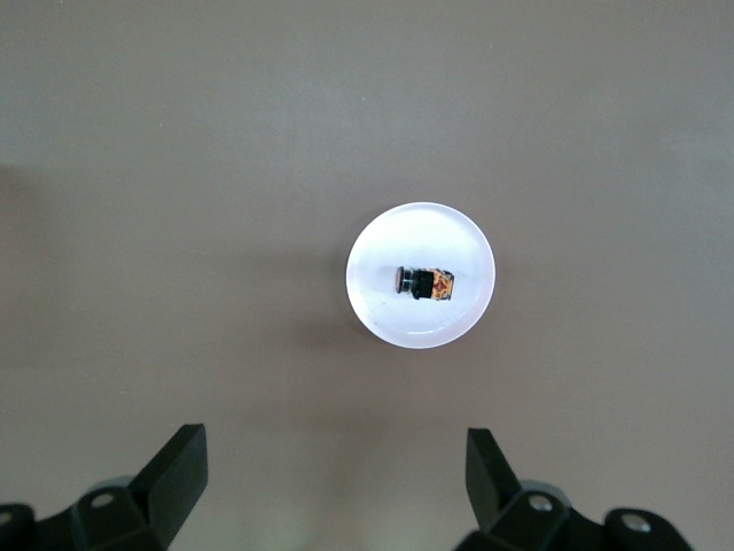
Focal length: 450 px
So how far is point (393, 451) from the plate at (421, 326) in centimeters?
About 18.7 cm.

How far away does the plate at (421, 326) sit from the point where this was shot in centimeters?
About 58.3 cm.

Depth of point (419, 331) from the viewer in centimeters?
About 58.4 cm.

Compute the norm of the vector from point (129, 468) to point (102, 72). In centimeters, please.
About 51.6 cm.

